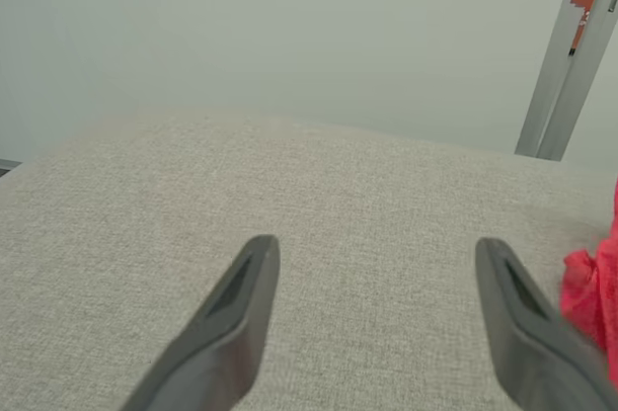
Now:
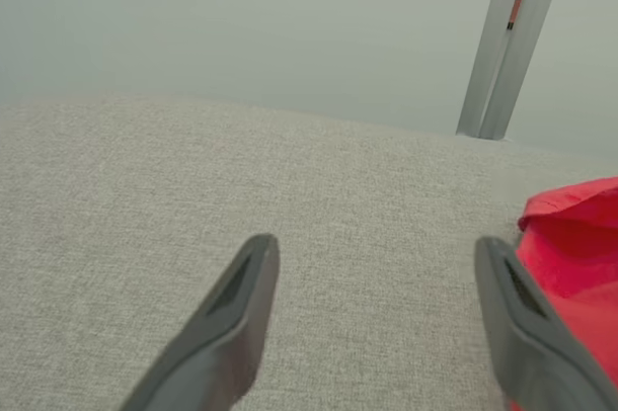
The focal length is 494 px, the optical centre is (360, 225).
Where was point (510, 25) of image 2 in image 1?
[572, 52]
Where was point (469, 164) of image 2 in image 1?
[539, 182]
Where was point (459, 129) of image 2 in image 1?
[517, 149]
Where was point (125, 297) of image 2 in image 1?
hidden
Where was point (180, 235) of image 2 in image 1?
[290, 236]
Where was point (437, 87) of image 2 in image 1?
[497, 109]
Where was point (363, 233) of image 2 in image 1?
[448, 241]
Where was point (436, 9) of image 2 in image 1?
[500, 36]
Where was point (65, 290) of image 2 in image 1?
[199, 277]
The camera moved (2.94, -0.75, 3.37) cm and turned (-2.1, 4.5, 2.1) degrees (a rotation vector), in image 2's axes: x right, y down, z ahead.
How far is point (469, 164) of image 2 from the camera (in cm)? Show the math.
Match in image 1: (539, 182)
Lens distortion: small
With the camera's turn undone = (539, 182) rotated by (2.1, -4.5, -2.1) degrees = (495, 159)
Parallax in x = 495 - 469 = 26 px
Pixels from centre = 495 - 360 = 135 px
Depth = (focal length * move right - pixels from centre * move ahead) / parallax = (494 * 2.94 - 135 * 3.37) / 26 = (1452.36 - 454.95) / 26 = 997.41 / 26 = 38.4 cm
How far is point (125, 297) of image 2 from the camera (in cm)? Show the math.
Match in image 1: hidden, so can't triangulate
Estimated depth ≈ 22.4 cm
